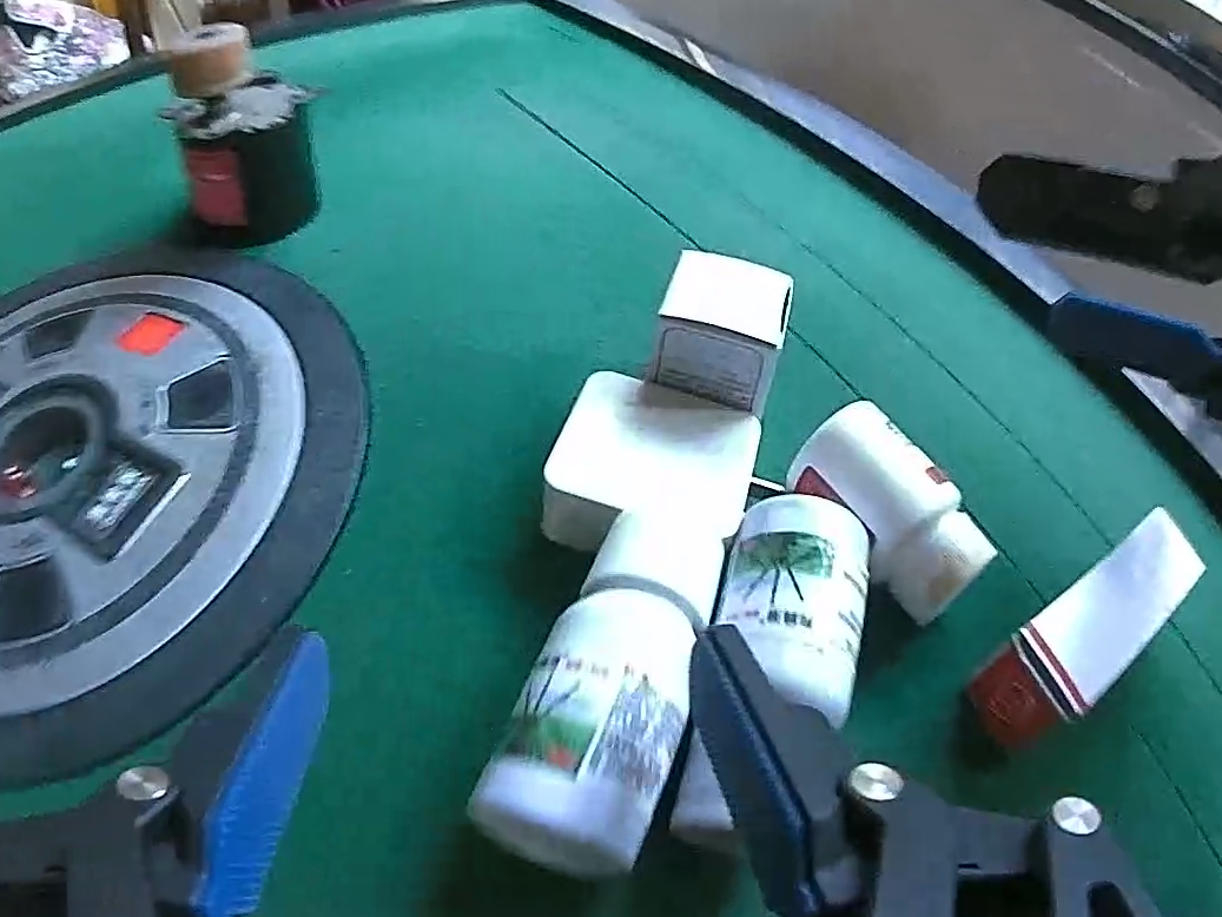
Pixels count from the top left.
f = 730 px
Is the white box located at (724, 311) wider than what fits between fingers that open to 4.9 centimeters? Return JSON.
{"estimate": false}
In the photo, is the red label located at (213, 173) further right or further left than the white box located at (724, 311)? Return JSON.
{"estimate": "left"}
Quick one: in the image, is the red label down or up from the white box located at (724, 311)? Return JSON.
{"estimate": "up"}
